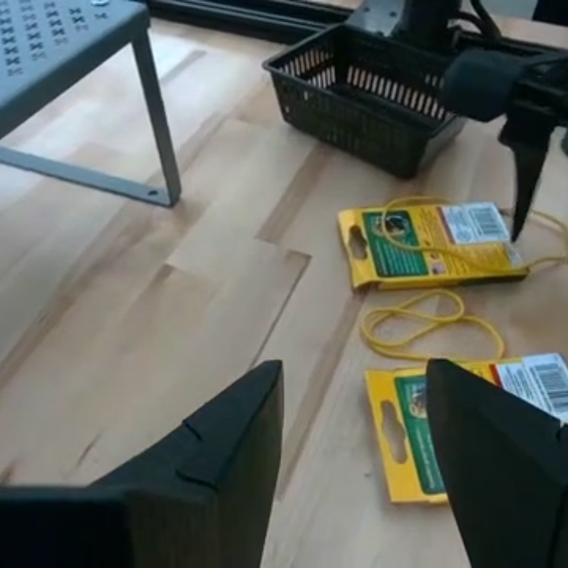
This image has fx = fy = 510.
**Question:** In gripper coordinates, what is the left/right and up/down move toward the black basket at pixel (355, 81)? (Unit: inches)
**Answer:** right by 1.1 in / up by 2.9 in

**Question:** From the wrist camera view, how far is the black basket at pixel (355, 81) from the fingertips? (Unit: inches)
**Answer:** approximately 16.6 in

